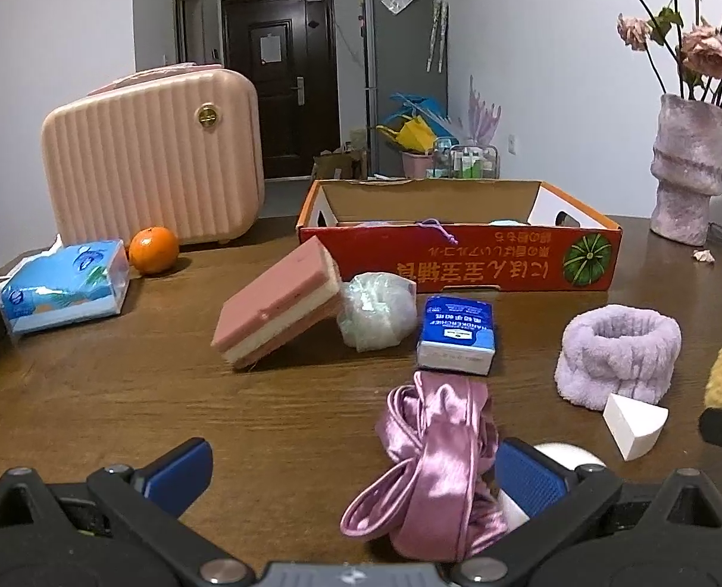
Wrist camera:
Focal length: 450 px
(1) Where along the depth axis is the spot at (405, 128), counting from the camera? Give it in millimetres. Format: JSON
Solution: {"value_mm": 2670}
(2) How far from the camera would you say the spot at (569, 161) is? Give it in millimetres. Format: JSON
Solution: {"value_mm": 1389}
(3) Can you tell how far the spot at (550, 525) is from the camera? Give it in millimetres. Format: JSON
Solution: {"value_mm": 69}
(4) Distance of the spot at (284, 531) from camera < 400 mm? Format: JSON
Solution: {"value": true}
(5) am i right that the spot at (358, 463) is further from camera than the spot at (300, 110)
Format: JSON
Solution: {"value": false}
(6) distance camera the spot at (700, 452)
Give it in millimetres. Format: JSON
Solution: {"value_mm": 219}
